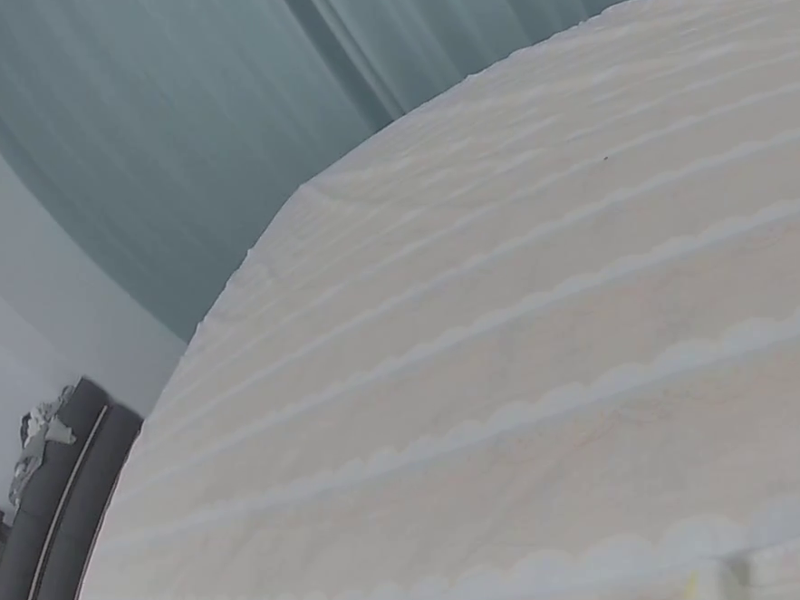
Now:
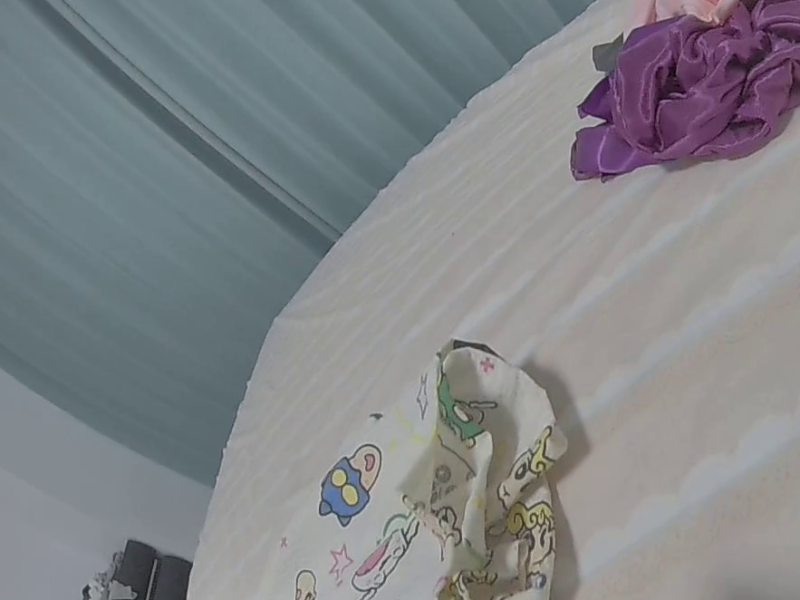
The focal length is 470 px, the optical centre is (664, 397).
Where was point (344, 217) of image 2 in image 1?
[415, 96]
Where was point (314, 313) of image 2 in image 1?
[352, 197]
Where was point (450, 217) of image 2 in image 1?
[598, 134]
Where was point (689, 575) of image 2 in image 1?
out of view
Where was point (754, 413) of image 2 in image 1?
out of view
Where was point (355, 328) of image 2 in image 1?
[409, 244]
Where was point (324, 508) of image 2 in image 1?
out of view
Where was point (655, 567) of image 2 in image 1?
out of view
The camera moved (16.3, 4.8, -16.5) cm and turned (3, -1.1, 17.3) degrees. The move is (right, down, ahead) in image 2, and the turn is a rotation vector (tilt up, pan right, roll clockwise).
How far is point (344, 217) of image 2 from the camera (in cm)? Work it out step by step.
Same point in image 1: (415, 96)
Lens distortion: too large to triangulate
Depth by eye ≈ 132.2 cm
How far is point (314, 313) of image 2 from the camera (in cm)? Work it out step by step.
Same point in image 1: (352, 197)
Lens distortion: too large to triangulate
Depth by eye ≈ 81.5 cm
